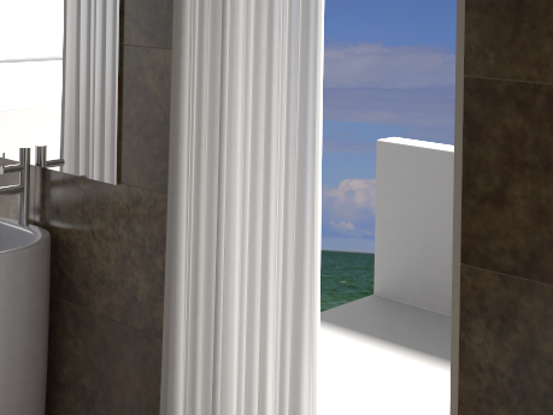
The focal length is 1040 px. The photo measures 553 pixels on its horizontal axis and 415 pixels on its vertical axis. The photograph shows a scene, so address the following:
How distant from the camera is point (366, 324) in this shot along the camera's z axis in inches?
203

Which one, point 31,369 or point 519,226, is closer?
point 519,226

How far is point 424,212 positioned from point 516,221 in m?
3.38

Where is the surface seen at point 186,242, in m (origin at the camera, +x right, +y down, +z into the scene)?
(-0.21, 0.08, 2.57)

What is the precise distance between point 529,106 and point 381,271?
3.72 m

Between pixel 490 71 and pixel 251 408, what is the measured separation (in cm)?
97

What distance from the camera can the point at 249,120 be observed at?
92.5 inches

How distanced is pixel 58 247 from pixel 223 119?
0.81m

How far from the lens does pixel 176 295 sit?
257cm

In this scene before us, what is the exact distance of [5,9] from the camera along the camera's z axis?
9.89ft

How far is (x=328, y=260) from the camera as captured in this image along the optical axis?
17336 mm

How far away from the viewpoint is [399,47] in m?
16.4

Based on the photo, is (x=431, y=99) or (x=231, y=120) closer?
(x=231, y=120)

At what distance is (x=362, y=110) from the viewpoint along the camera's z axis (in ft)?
54.8

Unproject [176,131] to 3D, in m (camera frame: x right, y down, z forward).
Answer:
(-0.24, -0.18, 2.49)

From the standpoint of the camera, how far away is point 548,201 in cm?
188

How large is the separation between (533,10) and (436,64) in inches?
582

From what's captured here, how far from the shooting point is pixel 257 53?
7.48 feet

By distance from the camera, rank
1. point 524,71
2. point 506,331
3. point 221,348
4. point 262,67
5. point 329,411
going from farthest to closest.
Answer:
point 329,411 > point 221,348 > point 262,67 > point 506,331 > point 524,71

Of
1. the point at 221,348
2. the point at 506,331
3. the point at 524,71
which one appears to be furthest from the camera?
the point at 221,348

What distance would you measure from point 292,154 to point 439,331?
9.75 feet

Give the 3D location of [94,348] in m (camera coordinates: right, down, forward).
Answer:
(-0.48, 0.36, 2.91)

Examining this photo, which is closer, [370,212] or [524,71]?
[524,71]
